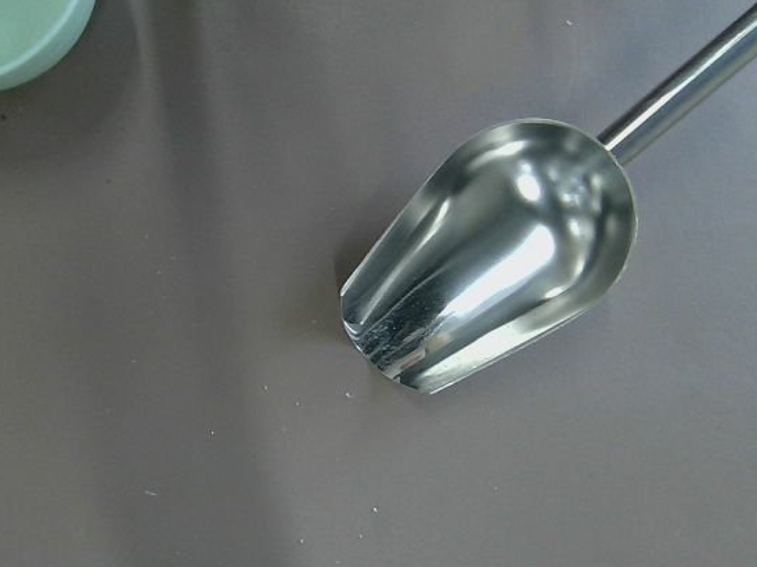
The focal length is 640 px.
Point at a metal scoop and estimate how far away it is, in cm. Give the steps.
Position in the image: (515, 235)
Edge pixels: (525, 120), (613, 282)
Span in pixels = √((613 − 525)² + (282 − 120)²) = 184 px
Real span ≈ 8.5 cm
Depth = focal length × real span ÷ span in pixels = 640 × 8.5 ÷ 184 = 29.6 cm
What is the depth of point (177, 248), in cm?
33.7
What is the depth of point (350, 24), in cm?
33.0
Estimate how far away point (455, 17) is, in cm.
32.8
